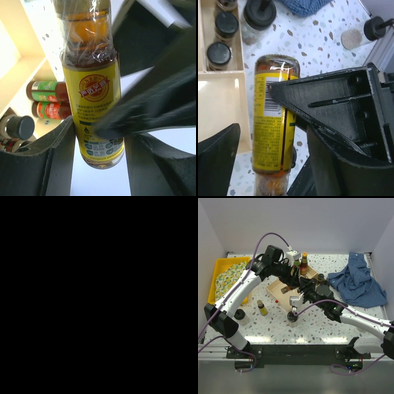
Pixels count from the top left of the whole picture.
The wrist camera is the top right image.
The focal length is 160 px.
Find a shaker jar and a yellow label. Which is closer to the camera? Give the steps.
Shaker jar: pixel (365, 33), depth ≈ 45.0 cm
Yellow label: pixel (271, 123), depth ≈ 13.4 cm
Comparison: 13.4 < 45.0
Answer: yellow label
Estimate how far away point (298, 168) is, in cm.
45.9
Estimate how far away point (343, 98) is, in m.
0.128
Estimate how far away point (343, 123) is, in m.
0.131
